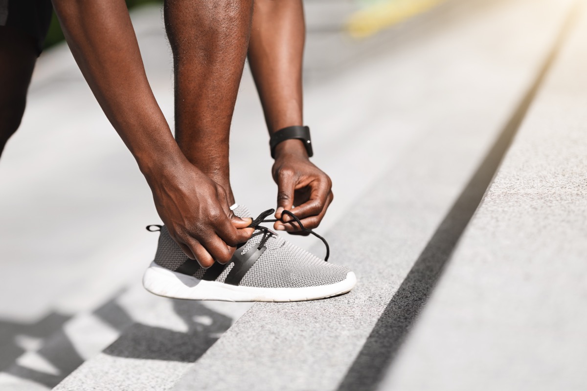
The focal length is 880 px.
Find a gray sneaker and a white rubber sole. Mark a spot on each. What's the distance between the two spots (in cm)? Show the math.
Gray sneaker: pixel (246, 271), depth ≈ 122.5 cm
White rubber sole: pixel (232, 292), depth ≈ 122.7 cm
Difference in the image plane ≈ 3.6 cm
Depth difference = 122.7 - 122.5 = 0.2 cm
Distance = √(difference in the image plane² + depth difference²) = √(3.6² + 0.2²) = 3.6 cm
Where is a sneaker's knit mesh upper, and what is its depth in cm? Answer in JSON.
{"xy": [267, 266], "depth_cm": 122.9}
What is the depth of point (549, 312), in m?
0.940
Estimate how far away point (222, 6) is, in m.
1.191
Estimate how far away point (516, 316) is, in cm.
94.1
